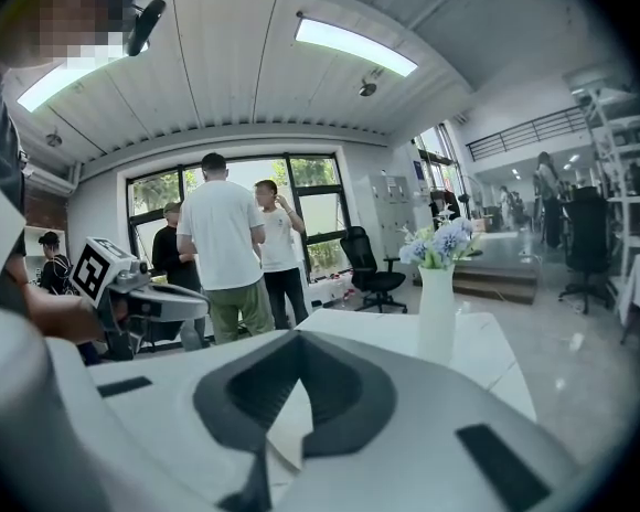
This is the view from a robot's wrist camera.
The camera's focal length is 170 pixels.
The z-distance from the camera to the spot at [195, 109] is 1.20m.
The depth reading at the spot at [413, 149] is 3.51m.
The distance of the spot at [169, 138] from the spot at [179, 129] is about 0.18m.
